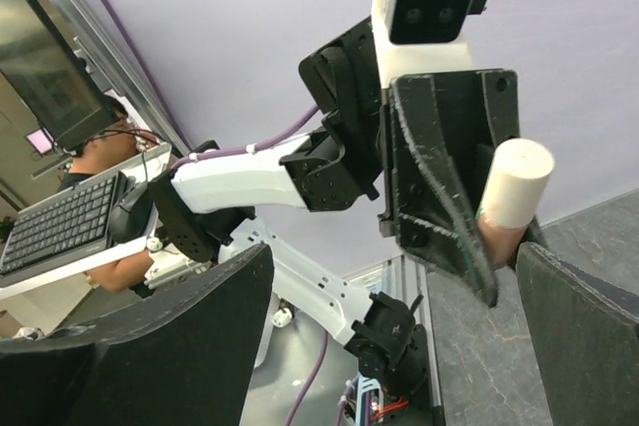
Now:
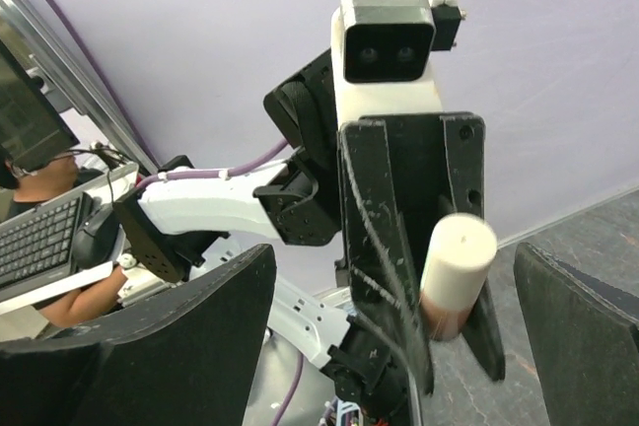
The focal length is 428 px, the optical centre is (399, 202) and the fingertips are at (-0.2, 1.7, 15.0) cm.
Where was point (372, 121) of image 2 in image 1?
[419, 75]
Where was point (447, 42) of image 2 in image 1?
[479, 7]
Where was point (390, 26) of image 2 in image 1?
out of view
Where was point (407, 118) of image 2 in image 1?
[448, 74]
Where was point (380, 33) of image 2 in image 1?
out of view
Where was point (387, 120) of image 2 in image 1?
[431, 75]
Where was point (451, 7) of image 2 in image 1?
out of view
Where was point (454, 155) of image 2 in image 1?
[492, 105]
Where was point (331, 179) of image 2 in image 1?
[359, 142]
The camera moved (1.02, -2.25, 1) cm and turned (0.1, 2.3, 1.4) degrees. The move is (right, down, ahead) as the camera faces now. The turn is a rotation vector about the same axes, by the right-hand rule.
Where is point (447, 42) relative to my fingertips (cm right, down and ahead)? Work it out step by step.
Same point in image 1: (479, 7)
Lens distortion: small
With the camera's turn undone = (479, 7) rotated by (-0.1, -2.3, -1.4) degrees = (457, 7)
Shift in y = 7 - 42 = -35 px
Pixels from centre = 7 - 202 = -195 px
Depth = (focal length * move down - pixels from centre * move ahead) / shift = (428 * (-2.25) - (-195) * 1) / (-35) = (-963 - (-195)) / (-35) = -768 / (-35) = 21.9 cm
Right of the camera = (x - centre x) * depth / focal length = (447 - 399) * 21.9 / 428 = 2.5 cm
Down from the camera = (y - centre y) * depth / focal length = (42 - 202) * 21.9 / 428 = -8.2 cm
Offset = (right, down, depth) - fingertips = (2.5, -8.2, 21.9) - (-0.2, 1.7, 15.0) = (2.7, -9.9, 6.9) cm
Between the fingers? no
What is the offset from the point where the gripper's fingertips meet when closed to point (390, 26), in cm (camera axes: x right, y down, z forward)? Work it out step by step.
Same point in image 1: out of view, so can't triangulate
Depth ~ 18.8 cm
Right of the camera = (x - centre x) * depth / focal length = (390 - 399) * 18.8 / 428 = -0.4 cm
Down from the camera = (y - centre y) * depth / focal length = (26 - 202) * 18.8 / 428 = -7.7 cm
Offset = (right, down, depth) - fingertips = (-0.4, -7.7, 18.8) - (-0.2, 1.7, 15.0) = (-0.2, -9.4, 3.8) cm
Between the fingers? no
